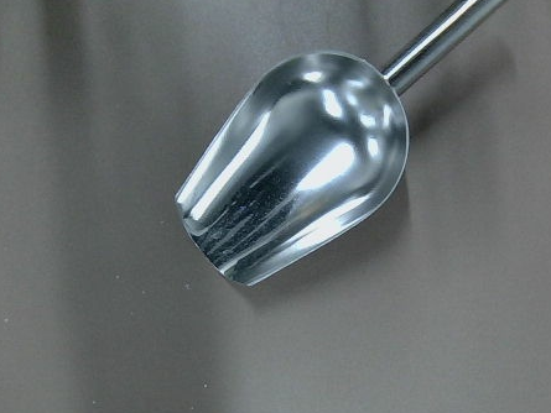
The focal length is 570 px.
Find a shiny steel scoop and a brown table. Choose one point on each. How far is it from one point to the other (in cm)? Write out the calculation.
Shiny steel scoop: at (295, 167), depth: about 32.6 cm
Brown table: at (492, 403), depth: about 35.3 cm
Gap in the image plane: about 18.4 cm
Depth gap = 35.3 - 32.6 = 2.7 cm
Straight-line distance = sqrt(gap in the image plane^2 + depth gap^2) = sqrt(18.4^2 + 2.7^2) = 18.6 cm
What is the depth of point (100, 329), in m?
0.354
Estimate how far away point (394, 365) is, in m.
0.353
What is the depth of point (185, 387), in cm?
35.4
